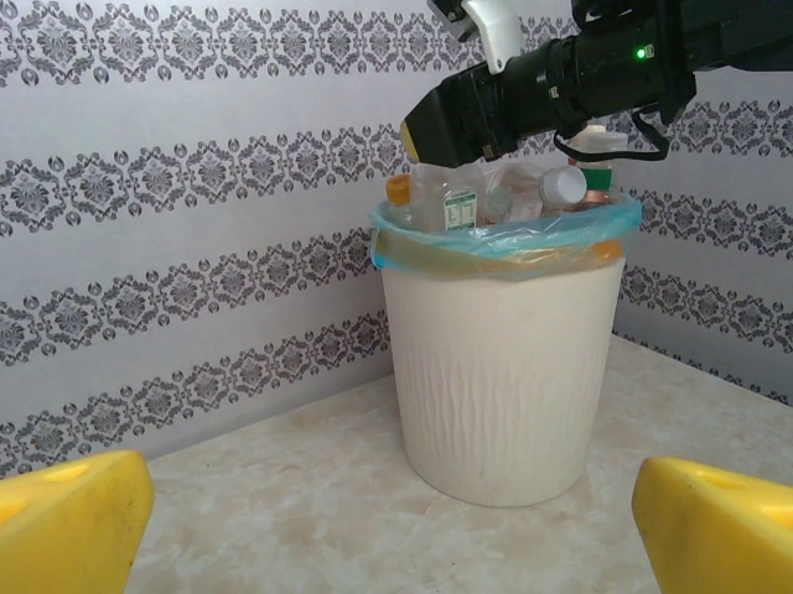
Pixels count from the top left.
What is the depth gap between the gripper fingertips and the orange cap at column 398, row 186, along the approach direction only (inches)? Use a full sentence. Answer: The approach depth from the fingertips to the orange cap at column 398, row 186 is about 15.9 inches.
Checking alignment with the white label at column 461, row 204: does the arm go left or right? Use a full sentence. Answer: The white label at column 461, row 204 lies to the gripper's right.
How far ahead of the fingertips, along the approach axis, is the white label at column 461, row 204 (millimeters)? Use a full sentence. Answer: The along-axis distance from the fingertips to the white label at column 461, row 204 works out to 364 millimeters.
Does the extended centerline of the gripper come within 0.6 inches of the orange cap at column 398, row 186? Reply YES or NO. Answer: NO
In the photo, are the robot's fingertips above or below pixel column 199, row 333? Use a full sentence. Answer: In the photo, the robot's fingertips are below pixel column 199, row 333.
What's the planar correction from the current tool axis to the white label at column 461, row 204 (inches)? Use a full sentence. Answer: The alignment correction needed for the white label at column 461, row 204 in the tool frame is 2.5 inches to the right and 1.7 inches down.
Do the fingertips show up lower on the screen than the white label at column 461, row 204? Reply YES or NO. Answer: YES.
